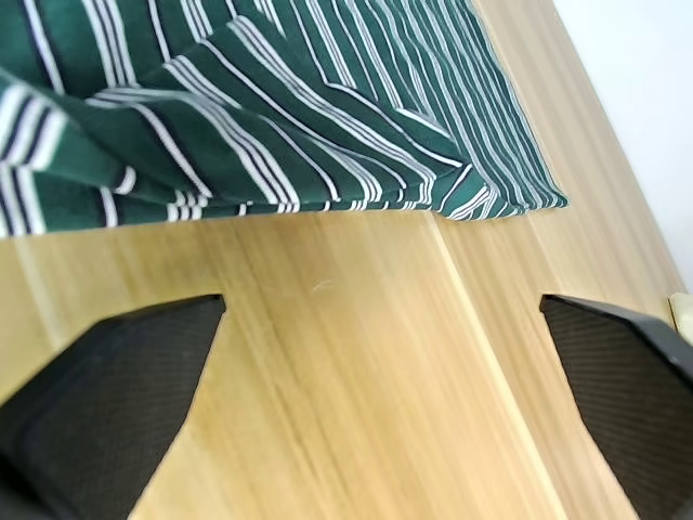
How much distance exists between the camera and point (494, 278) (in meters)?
0.245

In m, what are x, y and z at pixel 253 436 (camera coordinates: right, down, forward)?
(-0.035, 0.056, 0.116)

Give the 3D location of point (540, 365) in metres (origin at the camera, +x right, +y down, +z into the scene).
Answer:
(0.141, 0.066, 0.249)

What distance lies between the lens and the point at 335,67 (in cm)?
19.0

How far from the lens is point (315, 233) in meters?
0.157

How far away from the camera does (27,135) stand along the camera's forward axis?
0.269 feet

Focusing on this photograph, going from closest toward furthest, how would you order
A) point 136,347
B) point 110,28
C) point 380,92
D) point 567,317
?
point 136,347, point 567,317, point 110,28, point 380,92

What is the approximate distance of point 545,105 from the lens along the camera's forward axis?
41.0 cm

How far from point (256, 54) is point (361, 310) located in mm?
132

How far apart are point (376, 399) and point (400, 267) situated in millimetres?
74

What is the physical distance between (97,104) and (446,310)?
0.615ft

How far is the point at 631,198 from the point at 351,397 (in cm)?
62.1

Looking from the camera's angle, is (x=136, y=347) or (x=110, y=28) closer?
(x=136, y=347)

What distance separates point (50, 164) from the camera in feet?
0.282

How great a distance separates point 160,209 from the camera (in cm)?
11.1

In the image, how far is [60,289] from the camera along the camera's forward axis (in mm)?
94

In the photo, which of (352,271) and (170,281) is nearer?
(170,281)

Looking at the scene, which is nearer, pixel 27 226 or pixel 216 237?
pixel 27 226

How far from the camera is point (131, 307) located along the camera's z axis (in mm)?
103

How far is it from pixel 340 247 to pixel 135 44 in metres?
0.113

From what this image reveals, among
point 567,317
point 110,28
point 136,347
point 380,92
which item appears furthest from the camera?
point 380,92

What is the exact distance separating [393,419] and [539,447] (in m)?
0.129

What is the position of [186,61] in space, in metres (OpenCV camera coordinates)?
(-0.068, -0.089, 0.134)
